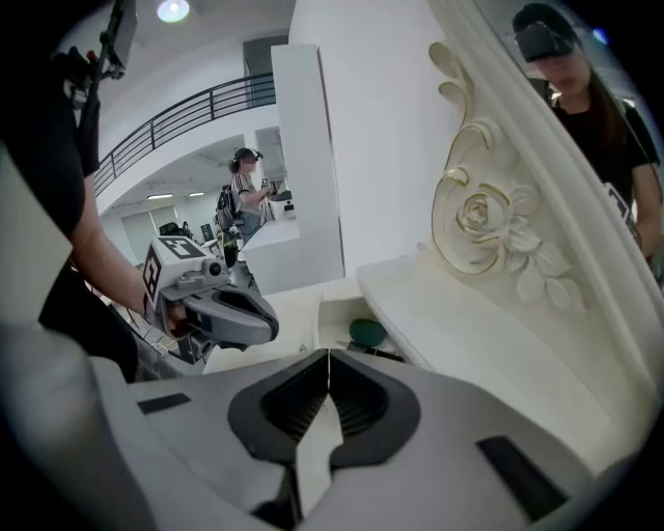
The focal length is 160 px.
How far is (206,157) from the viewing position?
2.250 metres

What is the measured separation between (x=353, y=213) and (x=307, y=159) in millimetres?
393

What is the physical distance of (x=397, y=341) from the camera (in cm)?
14.0

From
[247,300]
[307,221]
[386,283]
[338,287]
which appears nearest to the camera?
[247,300]

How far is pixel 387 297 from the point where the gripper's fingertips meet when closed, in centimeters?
11.4

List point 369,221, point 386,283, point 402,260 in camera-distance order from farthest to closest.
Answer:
point 369,221
point 402,260
point 386,283

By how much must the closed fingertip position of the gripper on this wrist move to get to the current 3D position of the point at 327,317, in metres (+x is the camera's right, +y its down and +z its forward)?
(-0.001, 0.023, 0.138)

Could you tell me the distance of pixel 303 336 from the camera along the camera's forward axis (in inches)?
10.63

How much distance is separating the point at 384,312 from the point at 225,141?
3.574 meters

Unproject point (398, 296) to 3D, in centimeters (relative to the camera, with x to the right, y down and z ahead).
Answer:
(8.4, 3.3, 18.8)

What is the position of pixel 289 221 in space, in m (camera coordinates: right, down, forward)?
(-0.388, -0.449, 1.381)

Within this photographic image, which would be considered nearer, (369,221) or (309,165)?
(369,221)

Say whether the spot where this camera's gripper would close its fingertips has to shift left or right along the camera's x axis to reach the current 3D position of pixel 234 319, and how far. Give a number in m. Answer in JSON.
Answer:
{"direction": "left", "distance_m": 0.085}

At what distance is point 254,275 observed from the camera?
944 mm

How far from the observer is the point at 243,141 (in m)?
2.195

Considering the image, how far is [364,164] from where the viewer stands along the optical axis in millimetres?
449

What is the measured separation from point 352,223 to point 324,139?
0.479 m

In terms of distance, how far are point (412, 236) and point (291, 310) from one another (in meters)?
0.311

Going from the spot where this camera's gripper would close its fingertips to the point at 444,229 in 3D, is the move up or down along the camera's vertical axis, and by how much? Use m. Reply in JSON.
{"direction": "up", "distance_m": 0.111}

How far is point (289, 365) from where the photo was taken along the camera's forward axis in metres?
0.079

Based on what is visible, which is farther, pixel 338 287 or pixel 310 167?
pixel 310 167

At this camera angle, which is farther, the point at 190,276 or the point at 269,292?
the point at 269,292

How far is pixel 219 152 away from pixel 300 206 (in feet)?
10.601

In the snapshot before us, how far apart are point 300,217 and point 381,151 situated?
1.930 feet

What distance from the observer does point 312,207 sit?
2.741ft

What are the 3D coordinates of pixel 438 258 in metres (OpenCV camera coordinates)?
(0.165, -0.018, 0.218)

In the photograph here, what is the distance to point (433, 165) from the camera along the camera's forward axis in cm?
21.2
